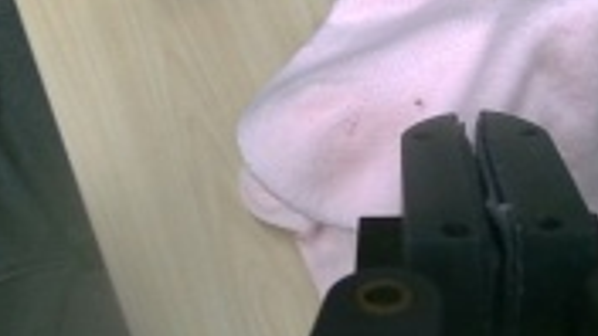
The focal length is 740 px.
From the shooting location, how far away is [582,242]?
0.253 ft

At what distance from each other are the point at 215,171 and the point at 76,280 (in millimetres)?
180

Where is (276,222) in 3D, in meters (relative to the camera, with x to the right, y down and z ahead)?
(-0.009, 0.026, 0.367)

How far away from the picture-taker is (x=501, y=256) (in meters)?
0.083

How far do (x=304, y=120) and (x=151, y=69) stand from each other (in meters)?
0.278

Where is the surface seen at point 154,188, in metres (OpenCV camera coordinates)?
(-0.072, 0.010, 0.396)

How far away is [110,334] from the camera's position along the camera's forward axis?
498 millimetres

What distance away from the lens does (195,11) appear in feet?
1.321

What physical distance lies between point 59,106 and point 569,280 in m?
0.377

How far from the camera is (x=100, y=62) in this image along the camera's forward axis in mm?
415

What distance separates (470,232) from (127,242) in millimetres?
335

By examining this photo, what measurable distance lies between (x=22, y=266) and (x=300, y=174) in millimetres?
403

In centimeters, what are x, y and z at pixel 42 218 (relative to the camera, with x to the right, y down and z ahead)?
(-16.6, 3.3, 51.6)

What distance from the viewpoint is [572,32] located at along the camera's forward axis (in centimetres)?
11.8

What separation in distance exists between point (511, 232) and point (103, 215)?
1.130 feet

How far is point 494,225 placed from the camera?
0.086m

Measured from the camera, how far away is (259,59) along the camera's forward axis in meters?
0.389

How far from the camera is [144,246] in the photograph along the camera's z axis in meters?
0.394
